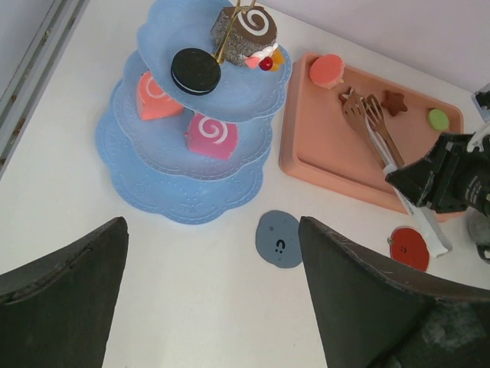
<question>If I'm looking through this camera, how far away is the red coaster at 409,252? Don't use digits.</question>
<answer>five hundred fifty-seven millimetres</answer>
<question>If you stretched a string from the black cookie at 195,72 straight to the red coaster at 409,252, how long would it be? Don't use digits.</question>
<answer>four hundred eighty-six millimetres</answer>
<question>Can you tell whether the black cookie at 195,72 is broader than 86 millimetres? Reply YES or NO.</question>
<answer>NO</answer>
